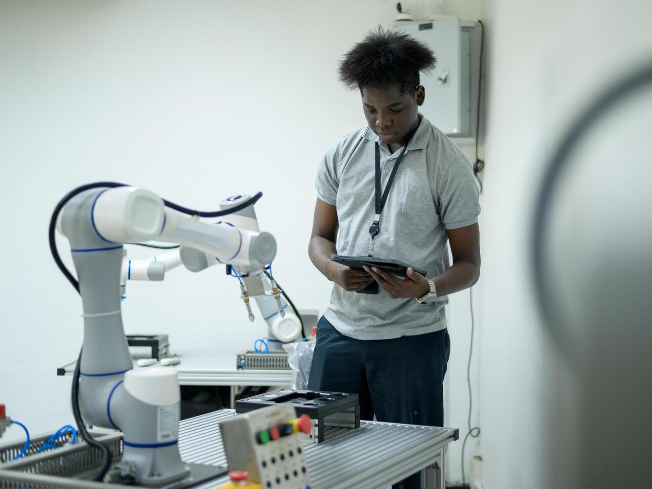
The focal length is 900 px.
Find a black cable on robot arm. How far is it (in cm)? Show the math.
Pixel: (54, 225)
Edge pixels: (58, 266), (87, 184)
Apparent span = √((87 - 58)² + (266 - 184)²) = 87 px
Physical span ≈ 18.1 cm
Distance from the camera = focal length × physical span / apparent span = 900 × 18.1 / 87 = 187.2 cm
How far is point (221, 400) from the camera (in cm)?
368.7
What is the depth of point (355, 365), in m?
2.518
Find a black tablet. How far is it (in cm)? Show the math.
Pixel: (378, 263)
Edge pixels: (331, 260), (427, 274)
Apparent span = √((427 - 331)² + (274 - 260)²) = 97 px
Physical span ≈ 24.9 cm
Distance from the camera = focal length × physical span / apparent span = 900 × 24.9 / 97 = 231.0 cm
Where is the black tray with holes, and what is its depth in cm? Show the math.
Pixel: (303, 402)
Edge pixels: (237, 401), (356, 402)
Apparent span = √((356 - 237)² + (402 - 401)²) = 119 px
Physical span ≈ 29.6 cm
Distance from the camera = focal length × physical span / apparent span = 900 × 29.6 / 119 = 223.9 cm
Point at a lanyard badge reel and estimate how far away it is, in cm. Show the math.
Pixel: (380, 208)
Edge pixels: (366, 293), (377, 144)
Apparent span = √((377 - 366)² + (293 - 144)²) = 149 px
Physical span ≈ 42.1 cm
Distance from the camera = focal length × physical span / apparent span = 900 × 42.1 / 149 = 254.3 cm
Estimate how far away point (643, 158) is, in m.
2.073
